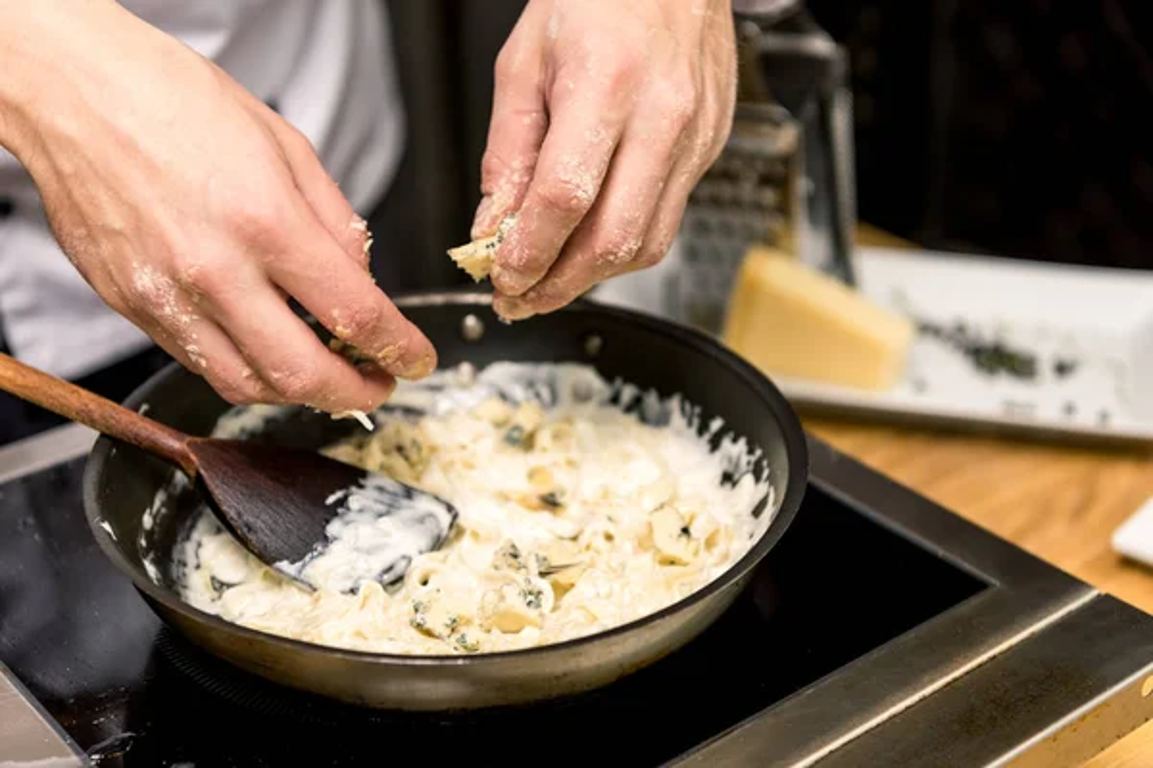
Query: At what distance from the camera does the cheese wedge at (813, 325) appear?
(A) 178cm
(B) 104cm
Result: B
Query: Depth to the metal grater at (738, 210), please.
(A) 107cm
(B) 49cm
Result: A
Query: Relative to the camera, is point (971, 160) nearer than point (327, 594)?
(A) No
(B) Yes
Result: A
Query: How much distance separates the camera from the creamy pasta at (523, 519)?
(A) 81cm
(B) 329cm
(C) 665cm
(D) 163cm
Result: A
Query: How far into the scene is the crumbled cheese piece at (481, 252), counting from the camera?
(A) 49cm
(B) 32cm
(C) 75cm
Result: C
Query: What depth would a depth sensor at the camera report for point (72, 586)?
(A) 156cm
(B) 78cm
(C) 313cm
Result: B
Query: What's the camera's distance to point (329, 208)?
(A) 33cm
(B) 72cm
Result: B
Query: Calculate the distance from the creamy pasta at (523, 519) to the crumbled cheese piece at (481, 252).
(A) 12cm
(B) 21cm
(C) 37cm
Result: A
